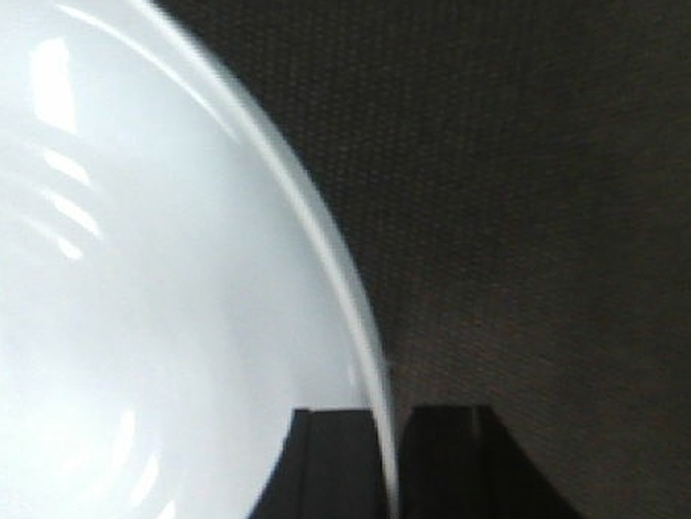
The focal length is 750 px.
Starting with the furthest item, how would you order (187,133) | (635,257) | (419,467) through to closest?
(635,257) → (187,133) → (419,467)

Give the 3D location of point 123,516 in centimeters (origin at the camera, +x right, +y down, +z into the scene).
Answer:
(-4.1, 4.8, 14.4)

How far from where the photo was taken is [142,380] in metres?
0.141

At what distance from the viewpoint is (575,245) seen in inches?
6.04

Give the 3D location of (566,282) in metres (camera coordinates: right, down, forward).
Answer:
(0.046, 0.005, 0.155)

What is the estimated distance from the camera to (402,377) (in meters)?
0.165

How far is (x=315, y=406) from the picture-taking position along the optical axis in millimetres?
128

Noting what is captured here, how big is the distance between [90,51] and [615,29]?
9.5cm

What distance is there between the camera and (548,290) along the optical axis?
156 millimetres

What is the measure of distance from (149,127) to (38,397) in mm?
55

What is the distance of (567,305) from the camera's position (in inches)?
6.15

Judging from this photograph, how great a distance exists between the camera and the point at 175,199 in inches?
5.23

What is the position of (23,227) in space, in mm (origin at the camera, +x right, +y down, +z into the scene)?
(-57, -6, 138)

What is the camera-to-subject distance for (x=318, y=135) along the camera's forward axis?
0.156 meters

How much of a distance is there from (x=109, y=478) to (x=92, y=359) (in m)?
0.023

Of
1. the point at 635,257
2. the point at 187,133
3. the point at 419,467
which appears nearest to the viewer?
the point at 419,467

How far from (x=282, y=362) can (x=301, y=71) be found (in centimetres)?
6.0

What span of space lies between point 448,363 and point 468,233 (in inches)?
1.14

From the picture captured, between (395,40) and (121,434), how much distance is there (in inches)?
3.59

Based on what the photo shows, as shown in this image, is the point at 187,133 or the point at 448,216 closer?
the point at 187,133

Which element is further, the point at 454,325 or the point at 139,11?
the point at 454,325

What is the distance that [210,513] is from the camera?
140 millimetres

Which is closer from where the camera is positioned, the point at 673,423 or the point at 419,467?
the point at 419,467
